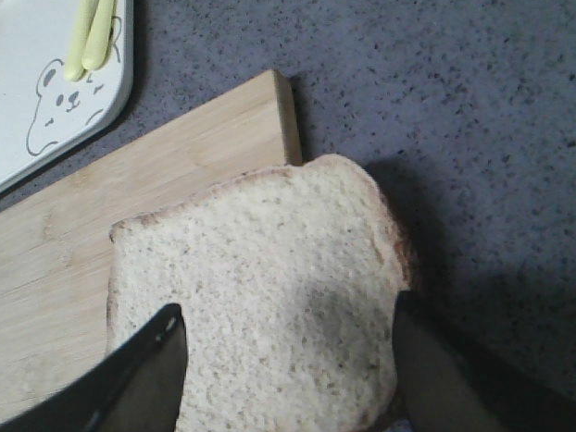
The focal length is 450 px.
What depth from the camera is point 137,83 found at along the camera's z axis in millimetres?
315

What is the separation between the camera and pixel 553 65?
0.562 feet

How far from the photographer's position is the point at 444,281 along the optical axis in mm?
168

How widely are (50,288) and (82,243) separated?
0.033m

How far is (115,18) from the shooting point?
1.159 feet

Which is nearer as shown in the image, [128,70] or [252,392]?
[252,392]

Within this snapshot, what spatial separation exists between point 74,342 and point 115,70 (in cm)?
19.3

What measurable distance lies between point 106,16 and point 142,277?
24.7cm

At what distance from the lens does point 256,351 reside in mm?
162

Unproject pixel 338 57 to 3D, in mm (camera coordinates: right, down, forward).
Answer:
(25, -79, 227)

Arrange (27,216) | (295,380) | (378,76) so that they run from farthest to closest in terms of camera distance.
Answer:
(27,216), (378,76), (295,380)

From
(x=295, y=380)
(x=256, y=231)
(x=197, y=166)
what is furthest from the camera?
(x=197, y=166)

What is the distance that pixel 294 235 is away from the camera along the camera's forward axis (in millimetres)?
168

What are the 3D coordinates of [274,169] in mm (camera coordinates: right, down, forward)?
(-5, -18, 180)

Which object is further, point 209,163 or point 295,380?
point 209,163

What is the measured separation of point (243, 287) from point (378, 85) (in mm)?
111

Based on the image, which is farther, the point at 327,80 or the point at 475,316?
the point at 327,80

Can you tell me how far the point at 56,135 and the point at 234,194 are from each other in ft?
0.738

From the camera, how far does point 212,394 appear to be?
0.166m

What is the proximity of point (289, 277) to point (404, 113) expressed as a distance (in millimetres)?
90

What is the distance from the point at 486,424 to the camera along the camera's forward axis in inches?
2.60

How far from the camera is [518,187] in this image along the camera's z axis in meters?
0.165

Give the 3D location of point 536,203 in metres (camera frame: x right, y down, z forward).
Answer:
(0.086, -0.004, 0.160)
